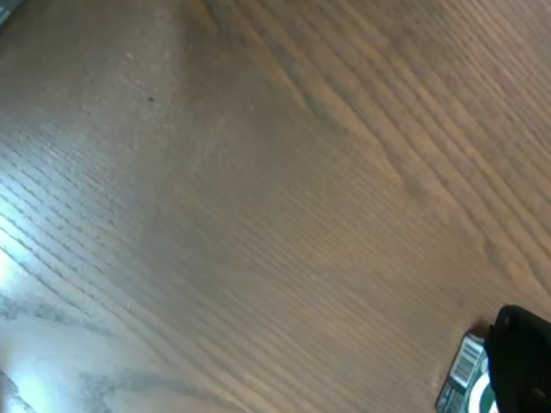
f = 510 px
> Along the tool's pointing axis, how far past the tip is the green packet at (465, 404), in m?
0.172 m
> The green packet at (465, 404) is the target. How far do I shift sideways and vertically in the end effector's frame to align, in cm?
16.1 cm to the right, 24.1 cm down
